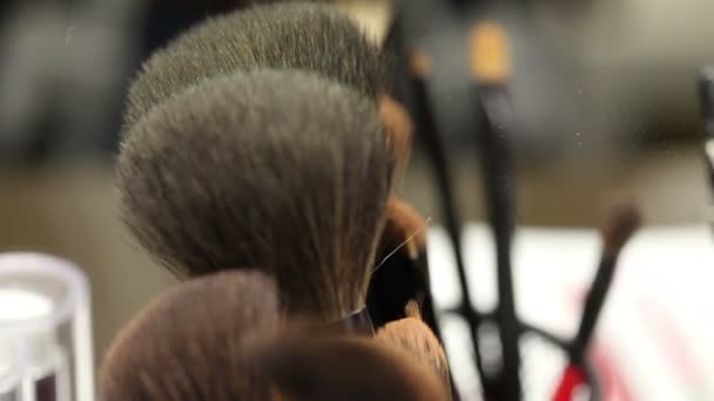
Looking at the picture, what's the actual width of the brush tip at <489, 53>? A rough figure will do. Reply in plain English. Around 1 centimeter across.
How much is the width of the fan-shaped makeup brush at <263, 185>? A rough figure will do. Reply in plain English. That'd be about 5 centimeters.
